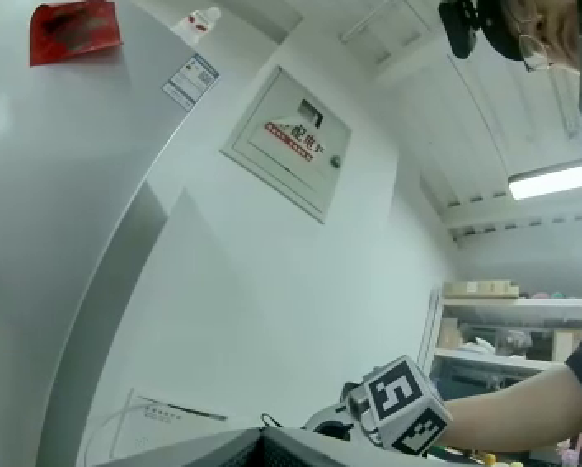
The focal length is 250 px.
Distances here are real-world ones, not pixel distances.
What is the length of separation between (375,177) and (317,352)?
0.933 m

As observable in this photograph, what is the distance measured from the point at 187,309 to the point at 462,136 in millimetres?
2239

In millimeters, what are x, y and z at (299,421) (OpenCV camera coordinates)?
(46, 704, 769)

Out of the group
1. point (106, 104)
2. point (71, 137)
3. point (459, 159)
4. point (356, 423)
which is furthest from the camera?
point (459, 159)

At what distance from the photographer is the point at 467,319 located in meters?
1.985

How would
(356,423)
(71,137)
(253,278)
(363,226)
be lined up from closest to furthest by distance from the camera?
(356,423)
(71,137)
(253,278)
(363,226)

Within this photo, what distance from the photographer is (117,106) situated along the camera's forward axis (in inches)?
13.70

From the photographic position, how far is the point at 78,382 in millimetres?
449

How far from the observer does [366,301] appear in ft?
3.633

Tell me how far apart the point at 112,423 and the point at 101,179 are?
62.4 centimetres

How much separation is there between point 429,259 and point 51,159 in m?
2.366

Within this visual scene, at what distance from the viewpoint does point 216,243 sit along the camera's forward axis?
0.746 meters

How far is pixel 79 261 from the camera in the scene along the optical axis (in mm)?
285

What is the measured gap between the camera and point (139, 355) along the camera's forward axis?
53.7cm

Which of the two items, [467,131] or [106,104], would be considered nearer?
[106,104]

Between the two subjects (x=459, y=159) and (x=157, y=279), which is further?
(x=459, y=159)

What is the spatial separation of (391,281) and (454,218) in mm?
1328

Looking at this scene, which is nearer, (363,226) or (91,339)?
(91,339)

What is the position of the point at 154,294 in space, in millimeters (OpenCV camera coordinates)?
(-373, 153, 604)

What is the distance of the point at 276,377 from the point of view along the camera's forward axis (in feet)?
2.490

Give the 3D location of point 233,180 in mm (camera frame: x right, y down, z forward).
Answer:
(-187, -178, 829)

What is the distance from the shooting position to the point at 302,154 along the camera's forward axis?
1.036 metres

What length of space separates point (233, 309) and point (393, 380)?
588 mm
